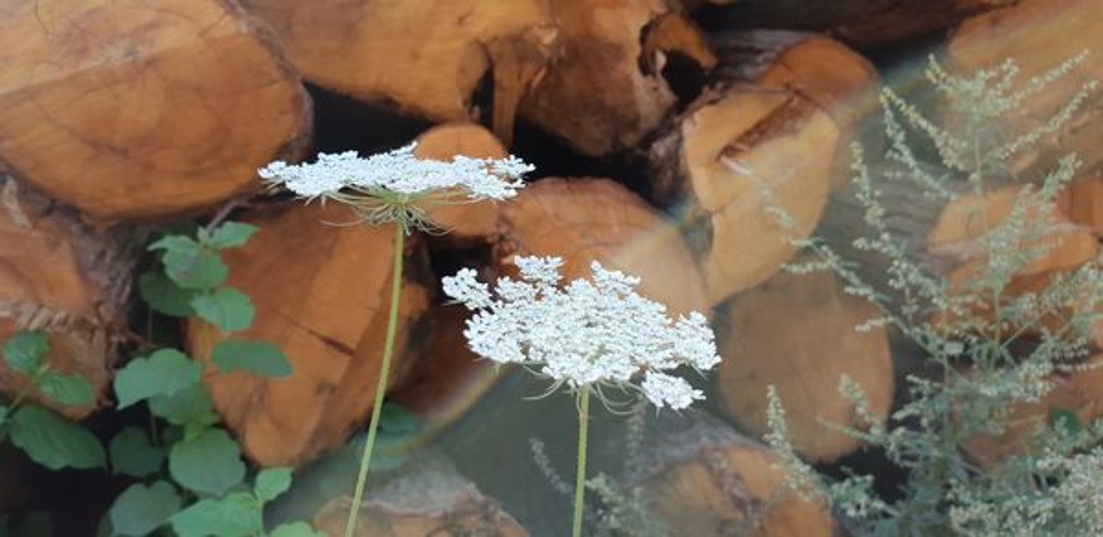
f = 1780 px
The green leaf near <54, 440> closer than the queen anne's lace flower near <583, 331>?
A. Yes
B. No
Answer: B.
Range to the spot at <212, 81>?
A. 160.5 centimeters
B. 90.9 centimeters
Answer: B.
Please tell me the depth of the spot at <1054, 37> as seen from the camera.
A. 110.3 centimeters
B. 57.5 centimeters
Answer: A.
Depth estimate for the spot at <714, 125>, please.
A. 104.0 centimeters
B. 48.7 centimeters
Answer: A.
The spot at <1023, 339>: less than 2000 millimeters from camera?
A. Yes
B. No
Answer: A.
